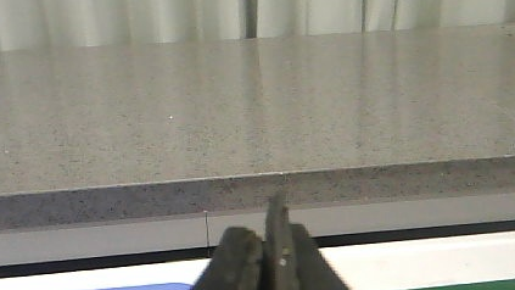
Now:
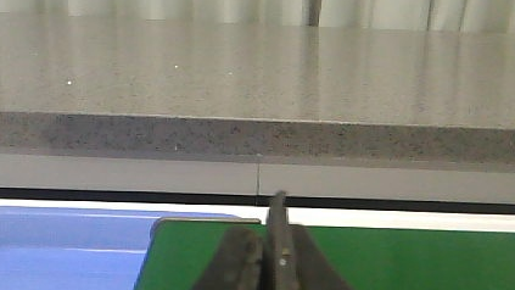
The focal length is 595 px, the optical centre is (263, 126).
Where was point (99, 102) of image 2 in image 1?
[39, 176]
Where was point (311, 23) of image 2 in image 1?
[249, 34]
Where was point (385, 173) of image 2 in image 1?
[328, 213]
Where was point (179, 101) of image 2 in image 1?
[120, 163]
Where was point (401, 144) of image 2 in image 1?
[340, 186]
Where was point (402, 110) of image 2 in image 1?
[339, 148]
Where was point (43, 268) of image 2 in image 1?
out of view
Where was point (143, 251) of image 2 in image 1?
out of view
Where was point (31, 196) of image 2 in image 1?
out of view
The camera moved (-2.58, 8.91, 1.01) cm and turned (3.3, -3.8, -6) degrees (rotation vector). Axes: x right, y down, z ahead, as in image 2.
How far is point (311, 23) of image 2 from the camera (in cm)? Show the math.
In image 1: (249, 34)
Lens distortion: small
Without the rotation = (249, 34) rotated by (-3.3, 3.8, 6) degrees = (296, 70)
Shift in y = 70 - 23 = 47 px
Pixels from centre = 70 - 126 = -56 px
Depth = (focal length * move down - pixels from centre * move ahead) / shift = (595 * 8.91 - (-56) * 1.01) / 47 = (5301.45 - (-56.56)) / 47 = 5358.01 / 47 = 114.0 cm
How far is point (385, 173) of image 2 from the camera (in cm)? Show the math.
In image 1: (328, 213)
Lens distortion: small
Without the rotation = (328, 213) rotated by (-3.3, 3.8, 6) degrees = (358, 258)
Shift in y = 258 - 173 = 85 px
Pixels from centre = 258 - 126 = 132 px
Depth = (focal length * move down - pixels from centre * move ahead) / shift = (595 * 8.91 - 132 * 1.01) / 85 = (5301.45 - 133.32) / 85 = 5168.13 / 85 = 60.8 cm
